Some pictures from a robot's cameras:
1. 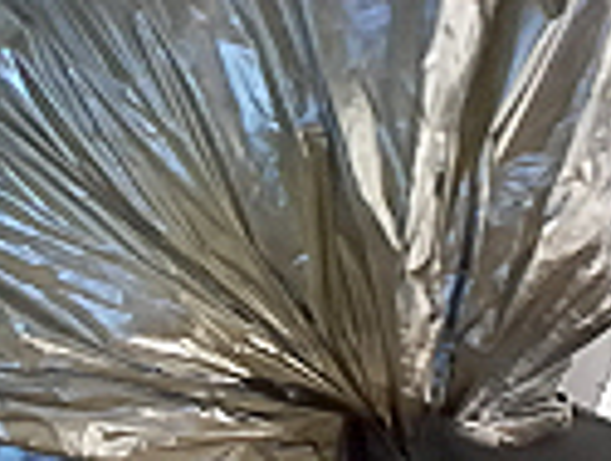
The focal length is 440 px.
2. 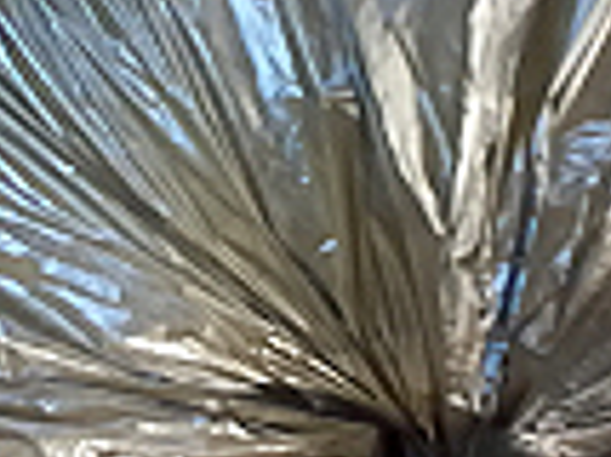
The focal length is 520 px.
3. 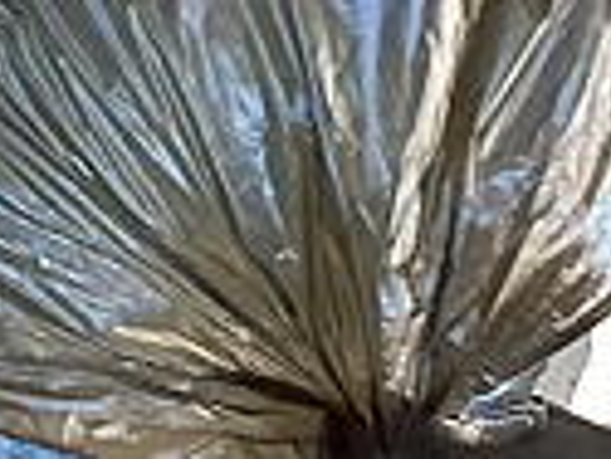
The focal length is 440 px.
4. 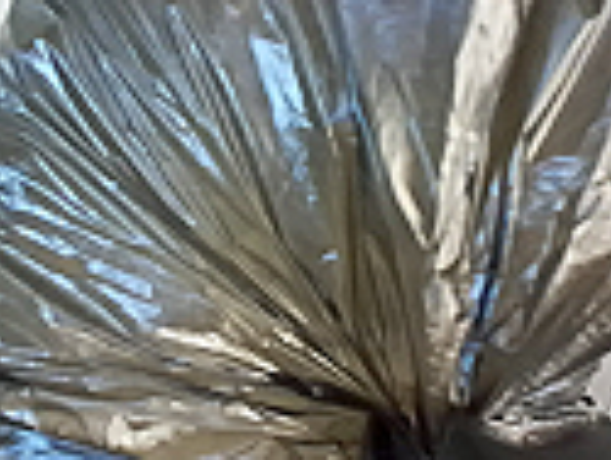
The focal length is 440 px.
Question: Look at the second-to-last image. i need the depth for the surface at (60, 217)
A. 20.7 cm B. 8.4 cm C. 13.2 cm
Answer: C.

